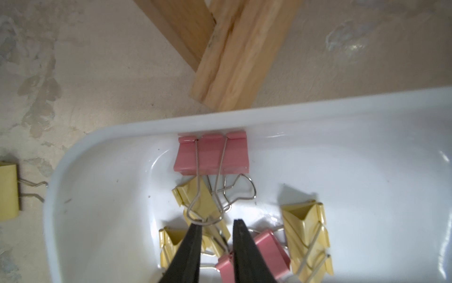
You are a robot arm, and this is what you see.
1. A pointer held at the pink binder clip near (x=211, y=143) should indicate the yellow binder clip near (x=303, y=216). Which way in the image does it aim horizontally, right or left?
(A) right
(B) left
(A)
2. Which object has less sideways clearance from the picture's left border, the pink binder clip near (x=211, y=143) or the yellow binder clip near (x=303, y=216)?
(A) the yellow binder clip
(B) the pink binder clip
(B)
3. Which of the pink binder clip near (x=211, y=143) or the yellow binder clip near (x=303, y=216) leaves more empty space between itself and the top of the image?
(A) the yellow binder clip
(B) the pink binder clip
(A)
